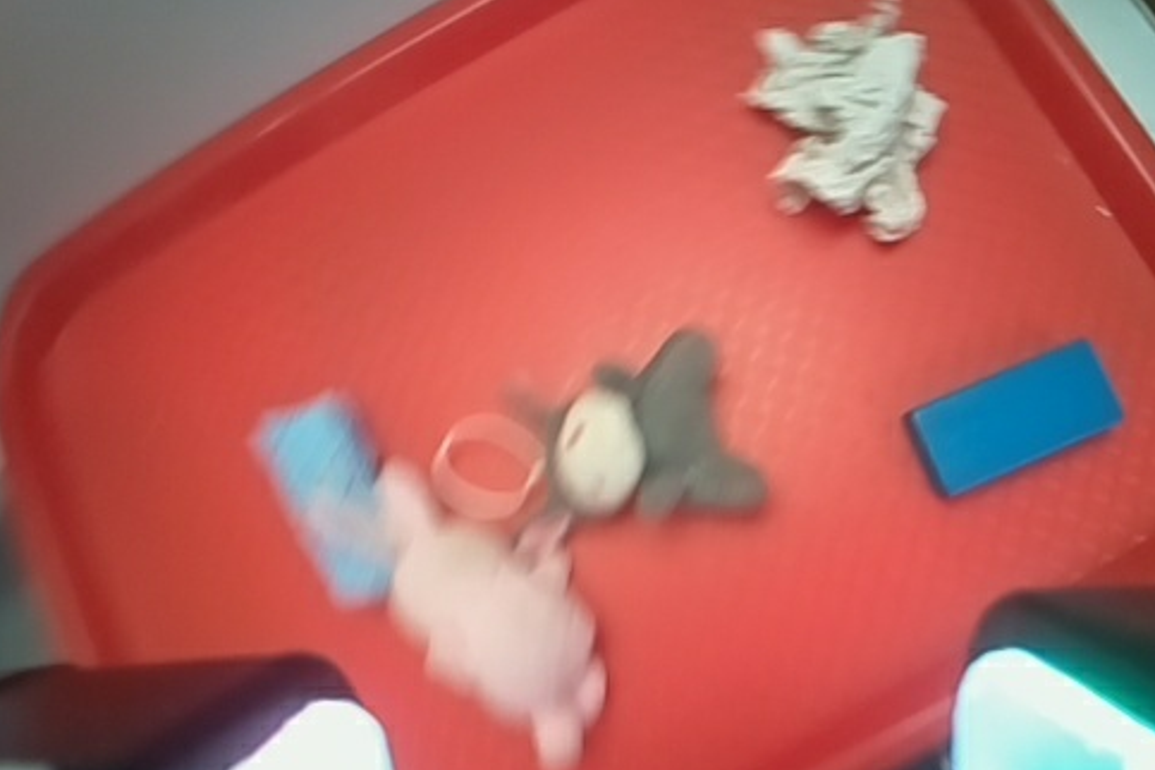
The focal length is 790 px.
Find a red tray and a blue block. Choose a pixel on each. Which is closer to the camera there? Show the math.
Red tray: at (520, 190), depth ≈ 28.4 cm
Blue block: at (1031, 412), depth ≈ 24.6 cm
Comparison: 24.6 < 28.4
Answer: blue block
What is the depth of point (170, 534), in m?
0.278
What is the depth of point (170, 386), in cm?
28.6
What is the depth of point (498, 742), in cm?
25.8
